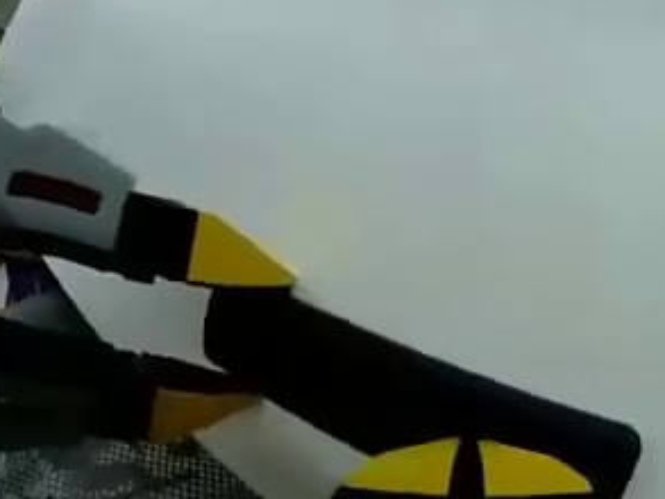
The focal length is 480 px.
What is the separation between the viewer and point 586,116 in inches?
4.99

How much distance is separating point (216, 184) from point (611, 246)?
15.8cm

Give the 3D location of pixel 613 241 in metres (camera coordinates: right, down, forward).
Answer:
(0.079, -0.001, 0.119)

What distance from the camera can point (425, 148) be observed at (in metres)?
0.154

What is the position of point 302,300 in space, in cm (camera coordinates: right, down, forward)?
(-1.1, 1.8, 17.3)

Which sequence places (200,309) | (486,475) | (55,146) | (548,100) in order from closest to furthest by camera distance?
1. (486,475)
2. (55,146)
3. (548,100)
4. (200,309)

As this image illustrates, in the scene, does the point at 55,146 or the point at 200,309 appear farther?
the point at 200,309

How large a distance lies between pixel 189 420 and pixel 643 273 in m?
0.148

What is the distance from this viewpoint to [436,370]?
0.459 feet

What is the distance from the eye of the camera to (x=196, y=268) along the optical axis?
13.9 cm

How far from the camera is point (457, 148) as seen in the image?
14.8 centimetres

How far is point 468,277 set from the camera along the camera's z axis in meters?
0.142

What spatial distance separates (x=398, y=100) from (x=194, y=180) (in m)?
0.103

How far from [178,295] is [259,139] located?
0.078 meters

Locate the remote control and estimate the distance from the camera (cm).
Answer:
[411, 388], 14.3 cm

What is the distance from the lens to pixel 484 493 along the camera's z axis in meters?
0.080

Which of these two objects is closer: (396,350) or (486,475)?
(486,475)

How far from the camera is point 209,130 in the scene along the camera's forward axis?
21.3 centimetres
